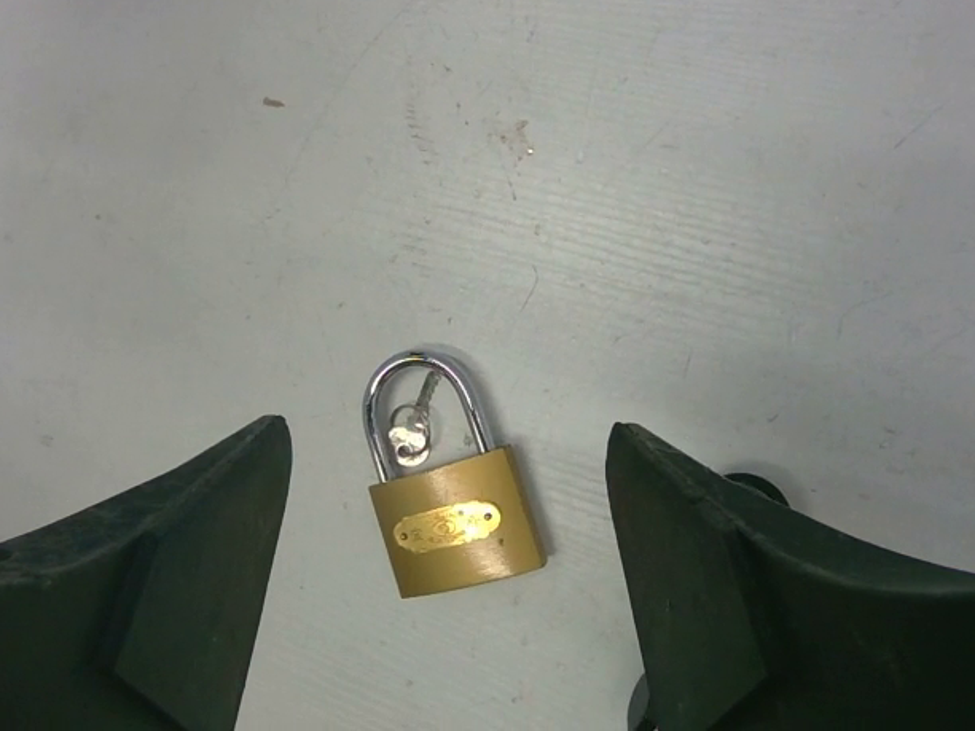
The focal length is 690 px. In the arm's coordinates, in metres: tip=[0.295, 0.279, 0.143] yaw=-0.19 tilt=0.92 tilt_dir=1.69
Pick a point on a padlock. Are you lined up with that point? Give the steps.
Padlock: at (453, 512)
Going straight down, the gripper lands at: (580, 389)
Error right in the picture ~ -0.047 m
Error up in the picture ~ -0.050 m
Picture right, in the arm's axes = (cos(yaw), sin(yaw)) = (cos(-0.19), sin(-0.19)) = (0.982, -0.189)
Picture up, in the arm's axes = (-sin(yaw), cos(yaw)) = (0.189, 0.982)
Move = error right * picture right + error up * picture up = -0.047 * (0.982, -0.189) + (-0.050) * (0.189, 0.982) = (-0.056, -0.040) m
Target = tip + move = (0.295, 0.279) + (-0.056, -0.040) = (0.239, 0.239) m
Distance to move = sqrt((-0.056)**2 + (-0.040)**2) = 0.069 m
Lined up (within 0.02 m)? 0.069 >= 0.02, so no
